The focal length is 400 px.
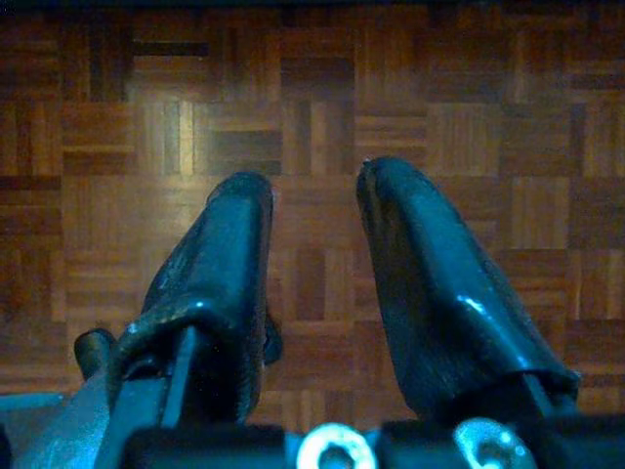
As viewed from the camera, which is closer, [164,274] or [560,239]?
[164,274]

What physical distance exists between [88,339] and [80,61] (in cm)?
47.6

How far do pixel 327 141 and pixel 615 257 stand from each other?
0.569 m

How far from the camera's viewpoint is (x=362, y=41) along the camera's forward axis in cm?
66.7

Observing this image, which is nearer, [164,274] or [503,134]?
[164,274]

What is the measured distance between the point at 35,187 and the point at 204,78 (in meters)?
0.349

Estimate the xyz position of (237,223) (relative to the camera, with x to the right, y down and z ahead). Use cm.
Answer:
(-1.2, -0.1, 6.7)

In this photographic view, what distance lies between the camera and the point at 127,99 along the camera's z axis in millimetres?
668

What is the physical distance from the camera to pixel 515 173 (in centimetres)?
69.4

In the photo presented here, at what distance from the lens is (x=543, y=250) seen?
27.90 inches

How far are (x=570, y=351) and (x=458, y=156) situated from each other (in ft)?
1.385

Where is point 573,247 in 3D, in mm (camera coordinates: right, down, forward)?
(483, 29, 708)

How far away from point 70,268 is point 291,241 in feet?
1.275

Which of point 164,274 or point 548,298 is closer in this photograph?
point 164,274

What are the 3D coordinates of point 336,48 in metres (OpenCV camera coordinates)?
(0.046, -0.315, 0.666)

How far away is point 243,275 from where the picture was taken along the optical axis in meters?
0.061

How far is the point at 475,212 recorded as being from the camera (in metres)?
0.698

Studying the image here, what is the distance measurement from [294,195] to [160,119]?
0.264 meters

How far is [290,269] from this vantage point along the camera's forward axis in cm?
68.6

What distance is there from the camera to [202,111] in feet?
2.200

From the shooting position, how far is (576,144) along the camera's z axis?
0.690 meters
